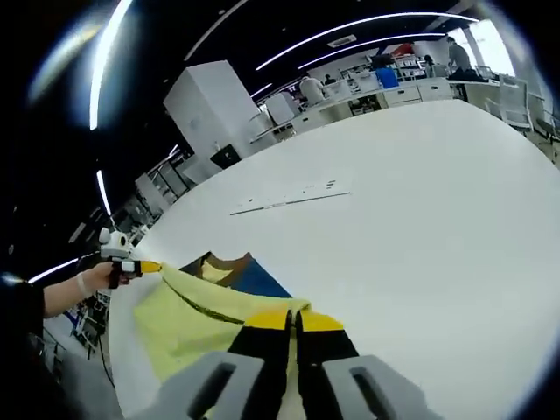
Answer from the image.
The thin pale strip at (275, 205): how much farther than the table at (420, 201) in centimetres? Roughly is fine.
Compared with the table at (420, 201), the thin pale strip at (275, 205) is farther from the lens by 18cm.

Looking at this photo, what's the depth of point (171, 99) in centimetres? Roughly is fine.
The depth at point (171, 99) is 217cm.

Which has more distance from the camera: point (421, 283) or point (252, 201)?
Between point (252, 201) and point (421, 283), the more distant from the lens is point (252, 201).

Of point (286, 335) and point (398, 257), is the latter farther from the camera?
Yes

